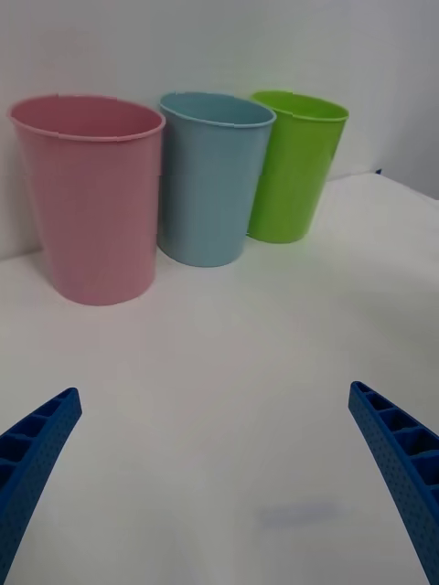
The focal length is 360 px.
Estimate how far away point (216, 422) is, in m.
0.37
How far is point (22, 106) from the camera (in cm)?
39.7
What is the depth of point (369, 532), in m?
0.31
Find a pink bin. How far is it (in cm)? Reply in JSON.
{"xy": [91, 201], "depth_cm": 38.6}
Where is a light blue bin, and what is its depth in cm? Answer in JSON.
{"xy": [213, 183], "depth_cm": 48.8}
